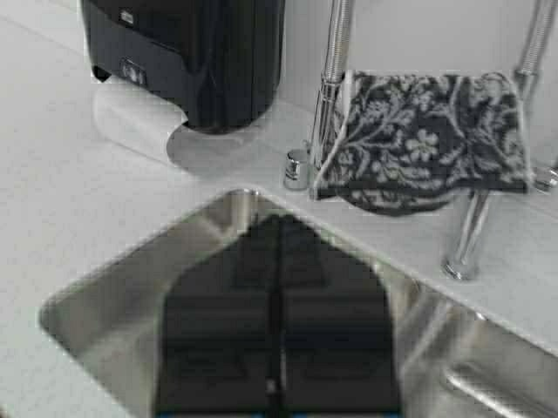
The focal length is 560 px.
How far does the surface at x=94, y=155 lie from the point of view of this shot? roughly 88.0 centimeters
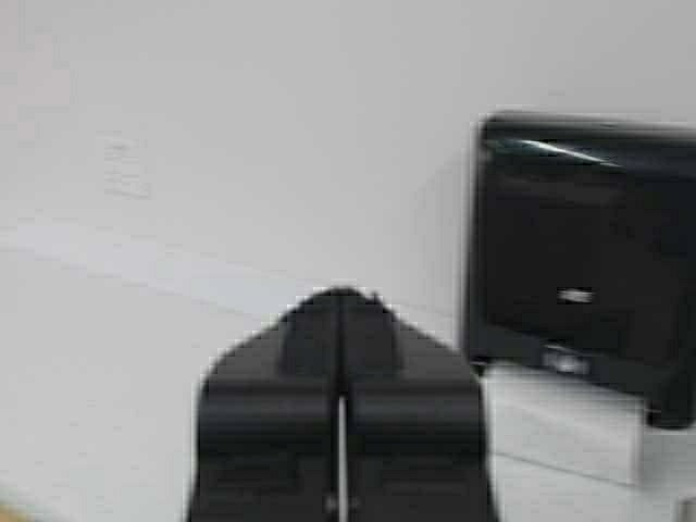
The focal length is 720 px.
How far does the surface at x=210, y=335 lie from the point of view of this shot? roughly 122.4 centimeters
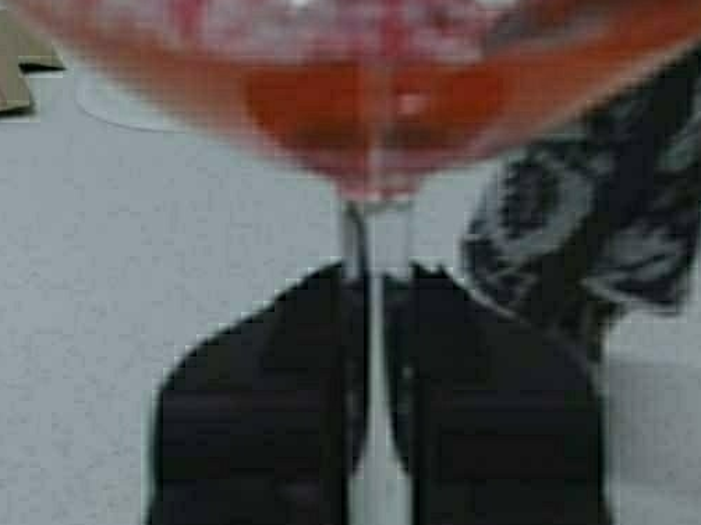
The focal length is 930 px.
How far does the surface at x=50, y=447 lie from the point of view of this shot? roughly 37.9 centimeters
